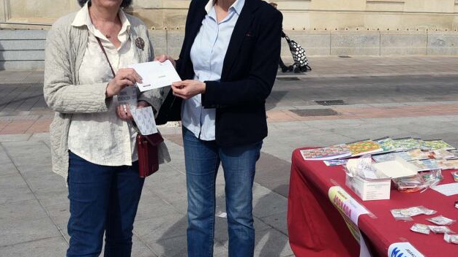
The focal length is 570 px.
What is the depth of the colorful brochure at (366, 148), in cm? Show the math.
Edge pixels: (348, 150), (380, 144)
Actual size ≈ 20.1 cm
Size in pixels = sqrt((380 - 348)^2 + (150 - 144)^2) = 33 px
Depth = focal length * actual size / size in pixels = 570 * 20.1 / 33 = 347.2 cm
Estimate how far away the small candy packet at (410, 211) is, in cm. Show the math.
Edge pixels: (391, 213), (433, 209)
Actual size ≈ 19.0 cm
Size in pixels = sqrt((433 - 391)^2 + (213 - 209)^2) = 42 px
Depth = focal length * actual size / size in pixels = 570 * 19.0 / 42 = 257.9 cm
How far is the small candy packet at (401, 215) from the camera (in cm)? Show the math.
Edge pixels: (390, 213), (416, 211)
Actual size ≈ 11.3 cm
Size in pixels = sqrt((416 - 390)^2 + (213 - 211)^2) = 26 px
Depth = focal length * actual size / size in pixels = 570 * 11.3 / 26 = 247.7 cm
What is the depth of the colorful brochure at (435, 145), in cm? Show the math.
Edge pixels: (419, 148), (454, 147)
Actual size ≈ 22.7 cm
Size in pixels = sqrt((454 - 419)^2 + (148 - 147)^2) = 35 px
Depth = focal length * actual size / size in pixels = 570 * 22.7 / 35 = 369.7 cm
